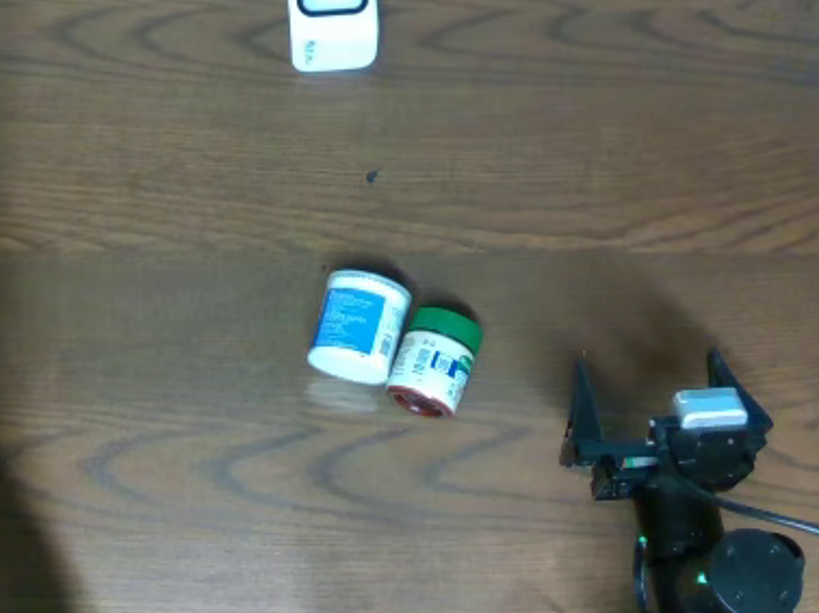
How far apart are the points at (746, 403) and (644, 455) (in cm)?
8.8
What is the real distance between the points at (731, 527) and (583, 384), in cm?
16.4
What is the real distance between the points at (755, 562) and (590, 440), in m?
0.140
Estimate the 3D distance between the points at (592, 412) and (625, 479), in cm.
5.2
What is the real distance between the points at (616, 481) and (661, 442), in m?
0.042
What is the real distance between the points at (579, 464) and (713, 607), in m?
0.151
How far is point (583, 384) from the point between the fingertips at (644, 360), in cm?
5.9
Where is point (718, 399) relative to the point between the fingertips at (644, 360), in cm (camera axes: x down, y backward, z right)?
2.9, 0.9, 5.3
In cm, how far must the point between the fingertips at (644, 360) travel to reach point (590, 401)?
6.8
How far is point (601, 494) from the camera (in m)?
0.738
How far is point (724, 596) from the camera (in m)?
0.590
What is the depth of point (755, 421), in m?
0.701
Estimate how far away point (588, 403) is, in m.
0.729
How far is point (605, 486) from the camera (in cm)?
71.7
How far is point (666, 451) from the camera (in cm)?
69.7
